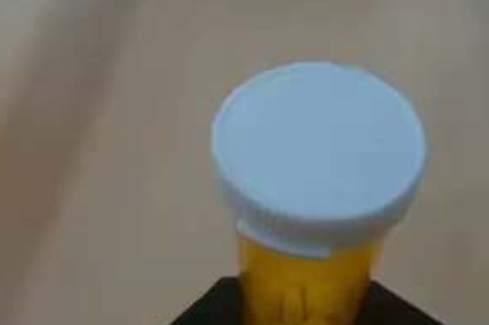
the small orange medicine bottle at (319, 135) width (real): 2.2 cm
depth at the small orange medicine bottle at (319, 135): 6.7 cm
